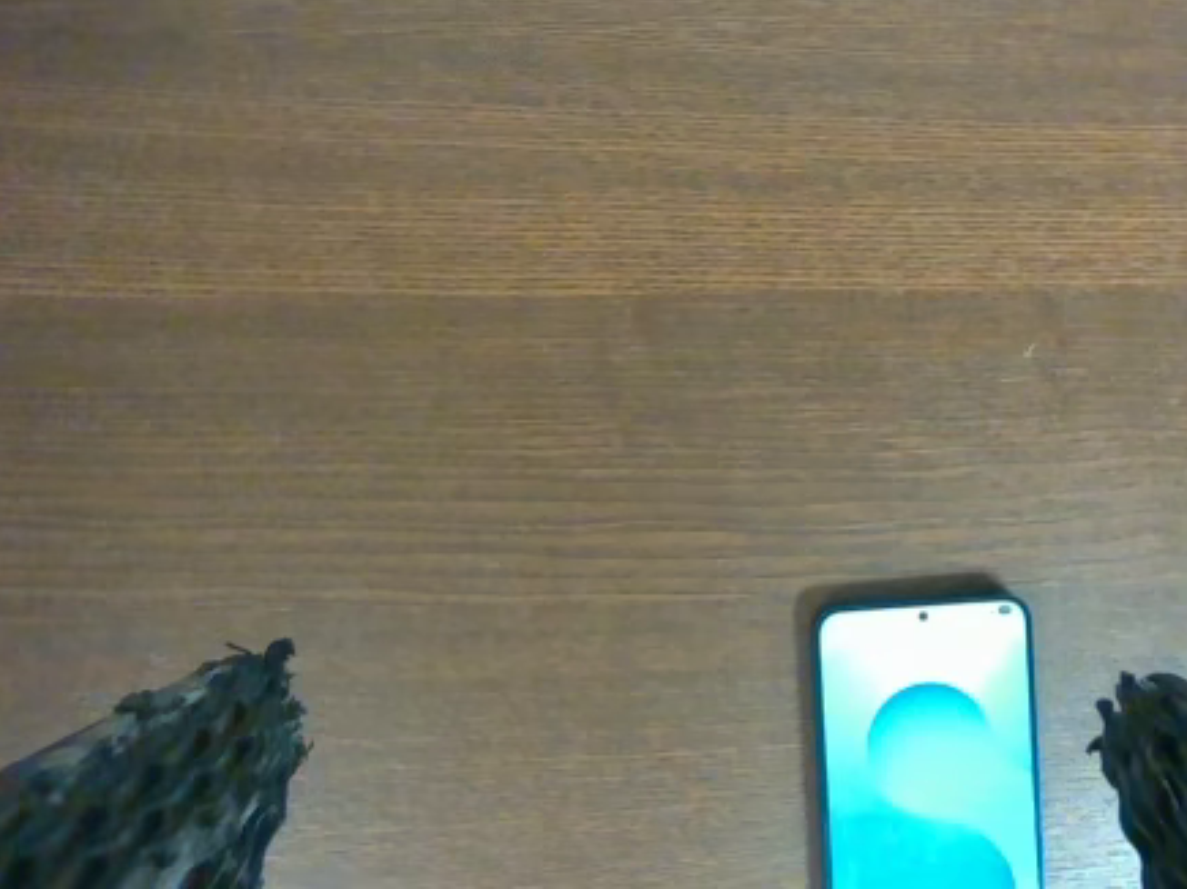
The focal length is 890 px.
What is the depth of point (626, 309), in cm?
30.4
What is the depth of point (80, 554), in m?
0.288
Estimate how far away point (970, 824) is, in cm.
30.0
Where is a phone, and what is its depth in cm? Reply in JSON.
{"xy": [926, 740], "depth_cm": 30.0}
